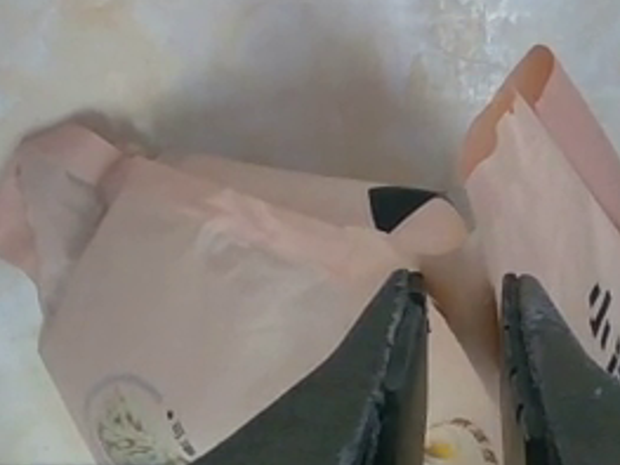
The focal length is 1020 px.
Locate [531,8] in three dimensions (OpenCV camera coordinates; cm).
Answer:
(6.9, -7.0, 30.9)

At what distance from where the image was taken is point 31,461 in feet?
1.08

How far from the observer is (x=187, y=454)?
245mm

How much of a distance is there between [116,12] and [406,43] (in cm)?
8.4

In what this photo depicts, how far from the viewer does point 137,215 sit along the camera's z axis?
268mm

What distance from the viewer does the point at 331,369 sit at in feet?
0.35

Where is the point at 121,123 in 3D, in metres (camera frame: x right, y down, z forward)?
(-0.052, -0.031, 0.296)

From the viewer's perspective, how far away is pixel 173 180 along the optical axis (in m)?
0.27

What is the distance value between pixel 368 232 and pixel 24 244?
0.11m

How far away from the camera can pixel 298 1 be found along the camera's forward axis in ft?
0.96

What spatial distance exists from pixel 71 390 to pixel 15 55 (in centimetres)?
9.0

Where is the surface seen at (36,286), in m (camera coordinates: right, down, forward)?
(-0.076, 0.015, 0.307)

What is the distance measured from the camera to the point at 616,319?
204 mm

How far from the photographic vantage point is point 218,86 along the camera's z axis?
0.977ft

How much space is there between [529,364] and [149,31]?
0.20 m

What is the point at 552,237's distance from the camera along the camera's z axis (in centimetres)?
18.5
